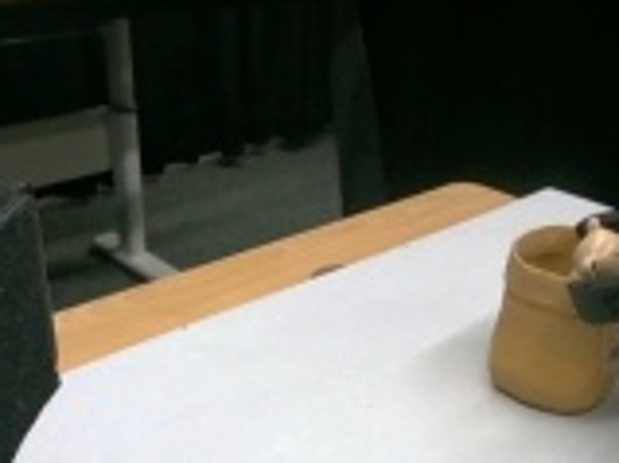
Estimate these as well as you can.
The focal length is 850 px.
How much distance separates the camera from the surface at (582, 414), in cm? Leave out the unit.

45

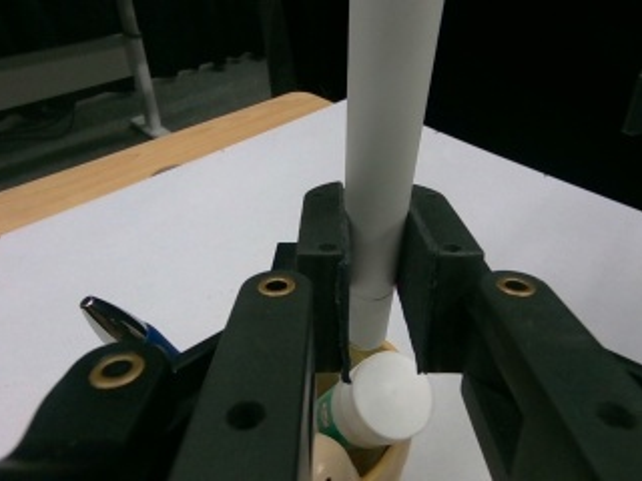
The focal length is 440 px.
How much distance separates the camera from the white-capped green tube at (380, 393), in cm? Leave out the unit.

13

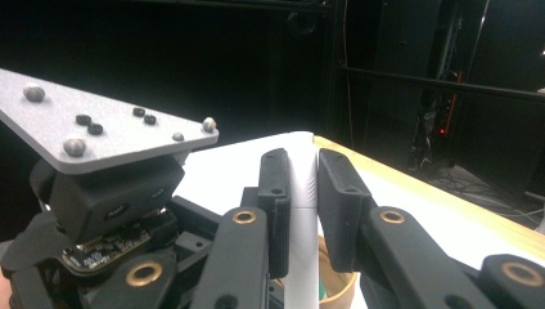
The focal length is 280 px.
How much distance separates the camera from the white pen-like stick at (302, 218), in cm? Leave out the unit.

9

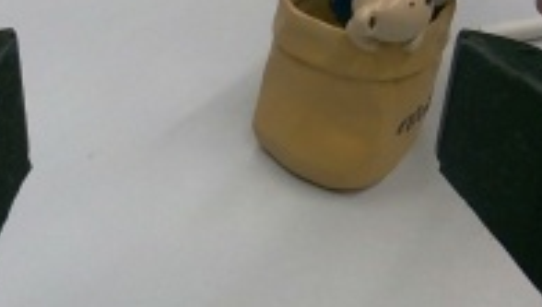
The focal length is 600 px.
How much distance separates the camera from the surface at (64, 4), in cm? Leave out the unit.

37

